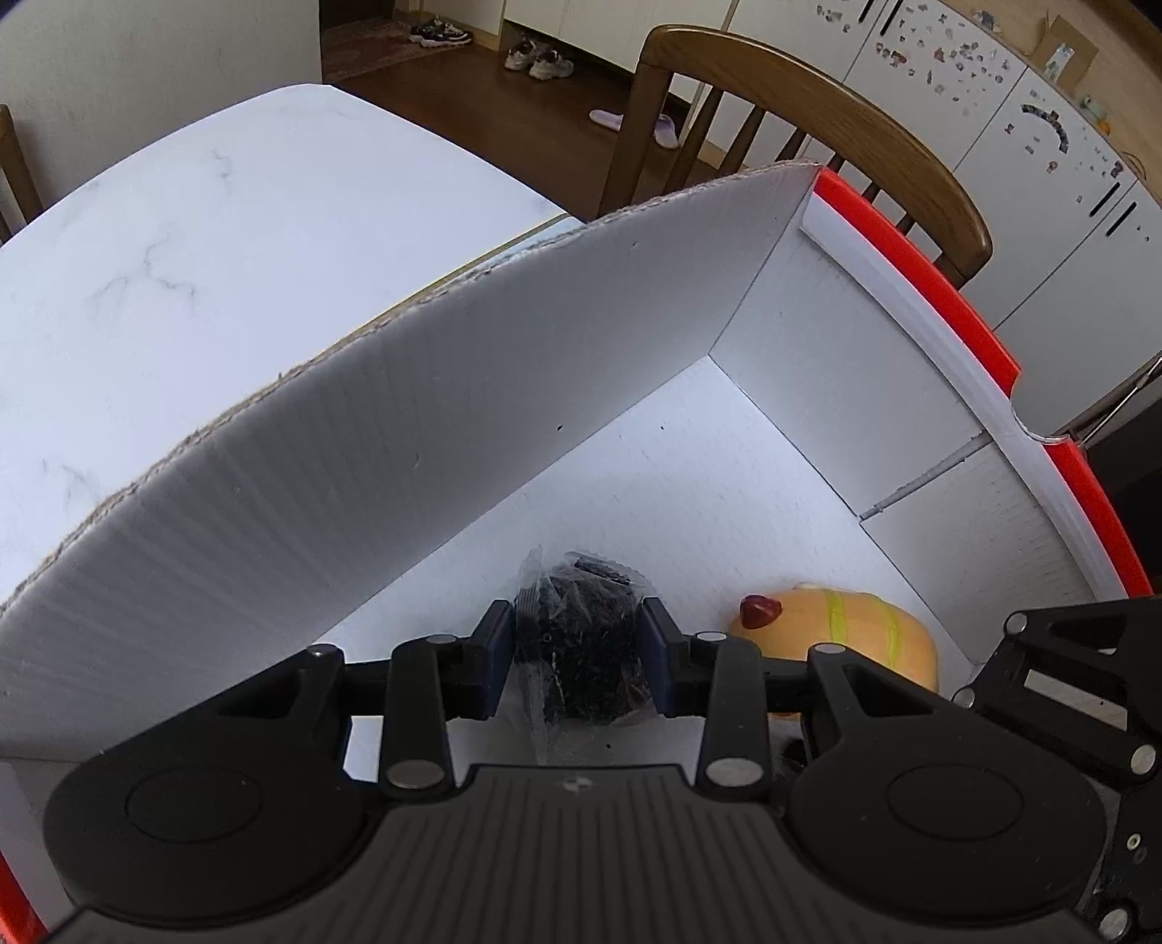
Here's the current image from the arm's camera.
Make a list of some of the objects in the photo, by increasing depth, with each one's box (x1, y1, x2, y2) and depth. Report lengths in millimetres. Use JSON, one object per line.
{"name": "orange bread toy", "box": [731, 587, 938, 691], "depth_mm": 150}
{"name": "white cardboard box", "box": [0, 162, 1148, 785], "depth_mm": 227}
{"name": "brown wooden chair", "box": [599, 25, 992, 288], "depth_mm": 446}
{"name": "white cabinet", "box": [559, 0, 641, 70], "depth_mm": 1465}
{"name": "brown doormat", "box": [321, 18, 457, 83], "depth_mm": 1660}
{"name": "sneaker", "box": [504, 36, 549, 71], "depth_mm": 1699}
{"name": "sneaker", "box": [529, 49, 574, 81], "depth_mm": 1701}
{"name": "sneaker", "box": [419, 20, 474, 48], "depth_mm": 1747}

